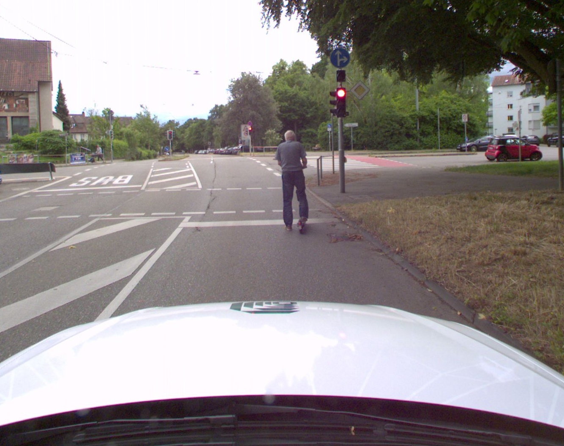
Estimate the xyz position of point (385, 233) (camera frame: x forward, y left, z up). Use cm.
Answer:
(635, -153, -12)

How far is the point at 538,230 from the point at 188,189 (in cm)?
1080

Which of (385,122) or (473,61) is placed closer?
(473,61)

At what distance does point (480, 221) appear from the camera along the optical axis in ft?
20.2

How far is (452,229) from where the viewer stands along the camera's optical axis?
6.00 metres

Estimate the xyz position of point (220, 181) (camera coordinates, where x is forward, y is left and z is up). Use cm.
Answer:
(1630, 250, 164)

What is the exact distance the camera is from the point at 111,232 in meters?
7.38

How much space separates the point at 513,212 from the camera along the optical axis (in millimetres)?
6702

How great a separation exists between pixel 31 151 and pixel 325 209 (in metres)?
33.6

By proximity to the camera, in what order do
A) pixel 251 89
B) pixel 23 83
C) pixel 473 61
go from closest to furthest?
pixel 473 61
pixel 23 83
pixel 251 89

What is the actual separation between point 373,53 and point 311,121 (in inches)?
1868

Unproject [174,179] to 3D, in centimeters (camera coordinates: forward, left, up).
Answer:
(1776, 475, 190)

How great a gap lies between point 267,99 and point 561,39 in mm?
47956

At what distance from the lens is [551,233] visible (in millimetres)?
5111

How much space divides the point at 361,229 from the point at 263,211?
292 centimetres

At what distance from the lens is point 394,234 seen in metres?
6.20

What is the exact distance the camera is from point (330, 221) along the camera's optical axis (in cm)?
833

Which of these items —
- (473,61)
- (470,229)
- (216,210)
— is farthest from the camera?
(473,61)

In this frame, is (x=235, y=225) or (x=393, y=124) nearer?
(x=235, y=225)

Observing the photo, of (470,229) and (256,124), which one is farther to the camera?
(256,124)

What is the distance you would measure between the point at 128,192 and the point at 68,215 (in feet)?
14.4

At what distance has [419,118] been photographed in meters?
42.4

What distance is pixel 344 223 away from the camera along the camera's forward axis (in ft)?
26.8
